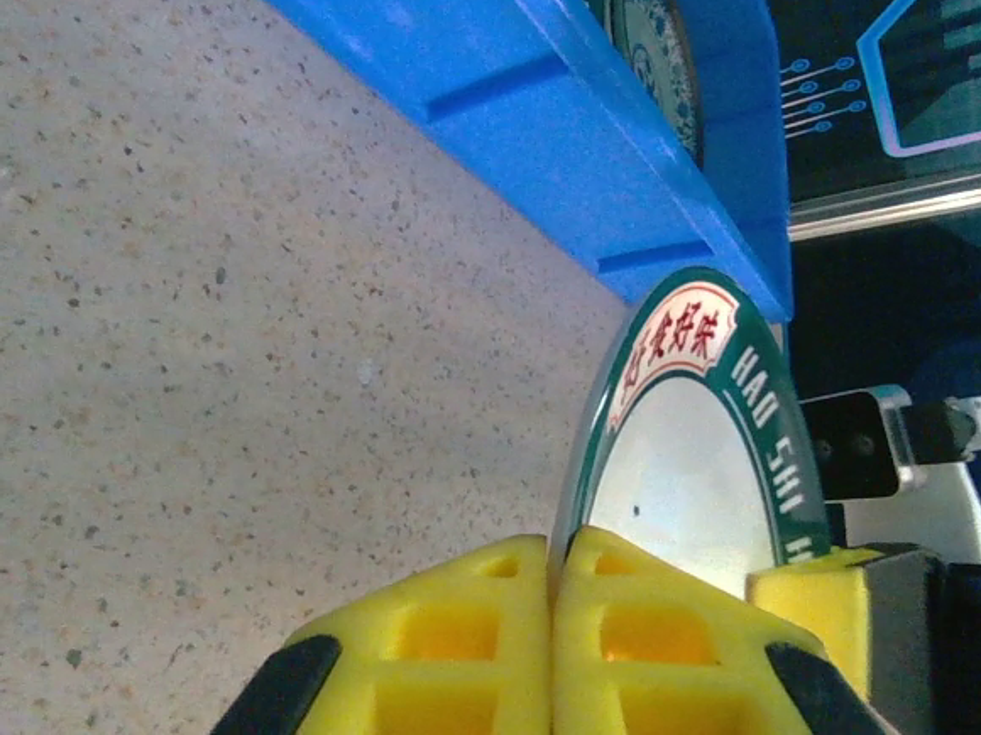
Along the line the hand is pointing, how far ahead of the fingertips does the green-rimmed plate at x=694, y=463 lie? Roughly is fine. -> approximately 7 centimeters
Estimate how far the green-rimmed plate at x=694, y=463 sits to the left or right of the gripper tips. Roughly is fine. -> right 4 centimeters
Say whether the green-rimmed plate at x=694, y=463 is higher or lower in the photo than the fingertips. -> higher
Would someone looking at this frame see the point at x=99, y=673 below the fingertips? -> yes
